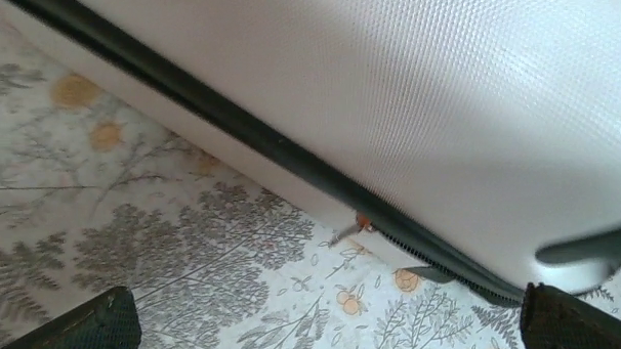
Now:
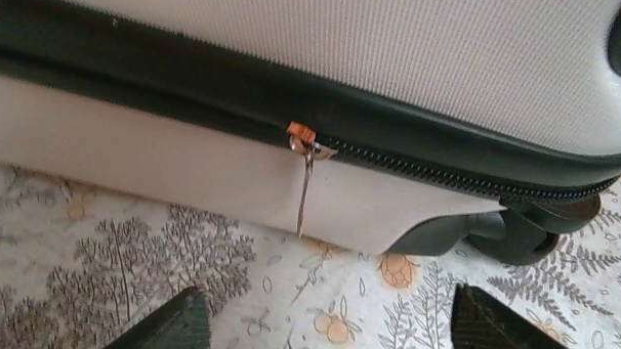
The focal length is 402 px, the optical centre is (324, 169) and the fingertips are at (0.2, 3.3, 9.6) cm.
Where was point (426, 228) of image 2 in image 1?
[427, 270]
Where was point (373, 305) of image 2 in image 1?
[381, 297]
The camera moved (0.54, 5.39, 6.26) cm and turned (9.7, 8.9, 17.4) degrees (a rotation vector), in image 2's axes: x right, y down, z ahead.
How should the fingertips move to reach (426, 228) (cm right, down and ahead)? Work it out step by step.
Match in image 1: (427, 270)
Lens distortion: small
Without the rotation = (427, 270) rotated by (-9.7, -8.9, -17.4) degrees = (403, 313)
Disparity in y = 313 - 228 = 85 px
Pixels from centre = 313 - 169 = 144 px
Depth = (focal length * move down - pixels from centre * move ahead) / disparity = (402 * 5.39 - 144 * 6.26) / 85 = (2166.78 - 901.44) / 85 = 1265.34 / 85 = 14.9 cm
Right of the camera = (x - centre x) * depth / focal length = (426 - 324) * 14.9 / 402 = 3.8 cm
Down from the camera = (y - centre y) * depth / focal length = (228 - 169) * 14.9 / 402 = 2.2 cm
Offset = (right, down, depth) - fingertips = (3.8, 2.2, 14.9) - (0.2, 3.3, 9.6) = (3.6, -1.1, 5.3) cm
Would closing now pinch that exact spot? no
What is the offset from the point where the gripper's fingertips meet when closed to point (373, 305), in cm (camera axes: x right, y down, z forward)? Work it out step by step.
Match in image 1: (381, 297)
Lens distortion: small
Without the rotation = (381, 297) rotated by (-9.7, -8.9, -17.4) degrees = (369, 358)
Disparity in y = 358 - 305 = 53 px
Pixels from centre = 358 - 169 = 189 px
Depth = (focal length * move down - pixels from centre * move ahead) / disparity = (402 * 5.39 - 189 * 6.26) / 53 = (2166.78 - 1183.14) / 53 = 983.64 / 53 = 18.6 cm
Right of the camera = (x - centre x) * depth / focal length = (373 - 324) * 18.6 / 402 = 2.3 cm
Down from the camera = (y - centre y) * depth / focal length = (305 - 169) * 18.6 / 402 = 6.3 cm
Offset = (right, down, depth) - fingertips = (2.3, 6.3, 18.6) - (0.2, 3.3, 9.6) = (2.1, 3.0, 9.0) cm
Would closing now pinch that exact spot? no
